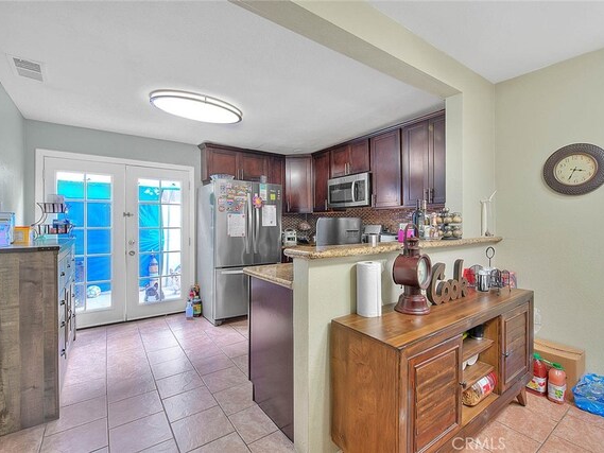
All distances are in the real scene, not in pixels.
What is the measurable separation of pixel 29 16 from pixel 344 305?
2374 millimetres

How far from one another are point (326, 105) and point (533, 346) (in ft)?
8.62

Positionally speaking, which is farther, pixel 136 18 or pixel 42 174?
pixel 42 174

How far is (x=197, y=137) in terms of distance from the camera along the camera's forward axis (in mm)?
3834

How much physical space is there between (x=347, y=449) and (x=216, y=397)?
3.73 feet

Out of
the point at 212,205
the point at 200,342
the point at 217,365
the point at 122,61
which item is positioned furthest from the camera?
the point at 212,205

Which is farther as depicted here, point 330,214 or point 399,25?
point 330,214

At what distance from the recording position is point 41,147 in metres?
3.32

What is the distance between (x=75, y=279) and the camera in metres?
3.43

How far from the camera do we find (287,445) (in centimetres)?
163

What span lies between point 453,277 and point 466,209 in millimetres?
625

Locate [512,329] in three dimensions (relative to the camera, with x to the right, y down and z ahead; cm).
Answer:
(132, 65, 175)

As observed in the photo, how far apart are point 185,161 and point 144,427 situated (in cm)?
325

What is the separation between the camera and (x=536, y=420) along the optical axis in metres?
1.78

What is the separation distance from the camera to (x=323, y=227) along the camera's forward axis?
3932mm

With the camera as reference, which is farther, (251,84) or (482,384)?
(251,84)

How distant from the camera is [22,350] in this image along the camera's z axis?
1801 millimetres

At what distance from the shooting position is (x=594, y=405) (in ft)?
5.94

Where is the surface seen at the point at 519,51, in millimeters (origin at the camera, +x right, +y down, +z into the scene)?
(1547, -1242, 1971)

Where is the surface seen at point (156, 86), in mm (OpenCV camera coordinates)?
(-1197, -1158, 2397)

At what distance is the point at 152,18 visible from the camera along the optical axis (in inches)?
64.5

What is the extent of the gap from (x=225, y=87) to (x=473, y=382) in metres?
2.72

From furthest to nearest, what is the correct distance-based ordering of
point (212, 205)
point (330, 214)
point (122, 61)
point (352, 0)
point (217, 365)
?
point (330, 214)
point (212, 205)
point (217, 365)
point (122, 61)
point (352, 0)
